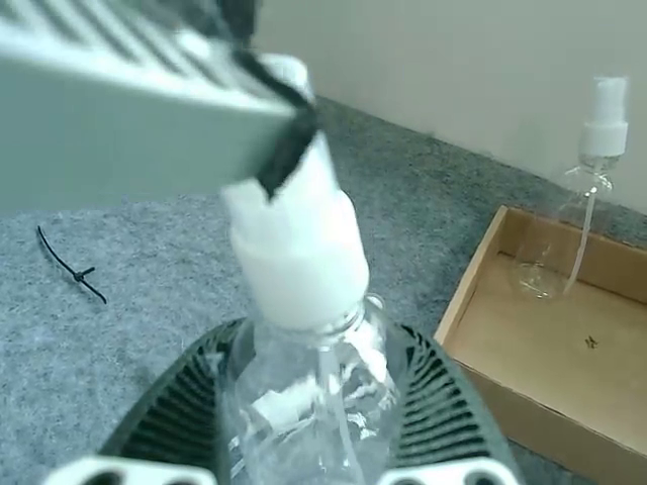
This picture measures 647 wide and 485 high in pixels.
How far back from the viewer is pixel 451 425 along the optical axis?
0.084 metres

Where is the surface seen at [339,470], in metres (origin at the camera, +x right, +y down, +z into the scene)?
(0.001, 0.051, 0.102)

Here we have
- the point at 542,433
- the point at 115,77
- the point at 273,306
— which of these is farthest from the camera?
the point at 542,433

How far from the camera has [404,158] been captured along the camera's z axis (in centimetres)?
45.6

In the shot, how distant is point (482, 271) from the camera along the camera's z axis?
12.55 inches

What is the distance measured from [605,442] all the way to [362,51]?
43.2 cm

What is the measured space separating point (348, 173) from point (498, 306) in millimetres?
190

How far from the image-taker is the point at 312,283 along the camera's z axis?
0.266 ft

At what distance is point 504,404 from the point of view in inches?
8.74

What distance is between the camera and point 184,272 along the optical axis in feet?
1.051

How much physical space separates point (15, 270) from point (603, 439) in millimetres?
363

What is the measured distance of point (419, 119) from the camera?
50.0 cm

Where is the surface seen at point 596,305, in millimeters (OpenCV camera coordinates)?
(180, 43, 314)

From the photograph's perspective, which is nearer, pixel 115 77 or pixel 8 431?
pixel 115 77

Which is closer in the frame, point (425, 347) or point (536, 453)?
point (425, 347)

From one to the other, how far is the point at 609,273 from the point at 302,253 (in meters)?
0.309

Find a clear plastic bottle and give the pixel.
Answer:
(303,404)

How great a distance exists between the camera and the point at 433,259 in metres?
0.344
